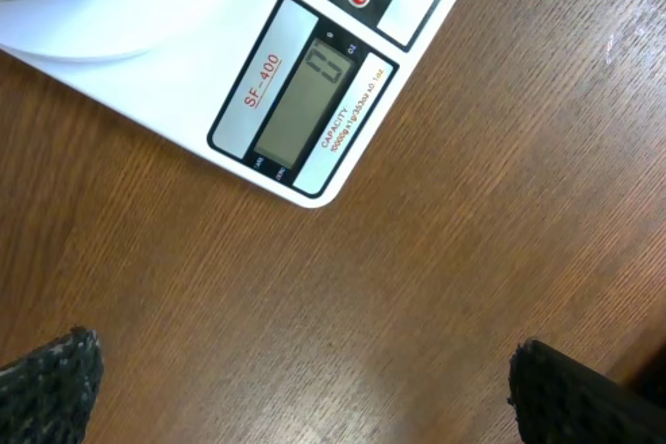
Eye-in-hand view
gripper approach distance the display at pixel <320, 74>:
11.4 cm
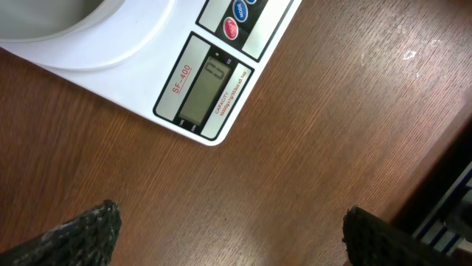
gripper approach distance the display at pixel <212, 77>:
11.5 cm
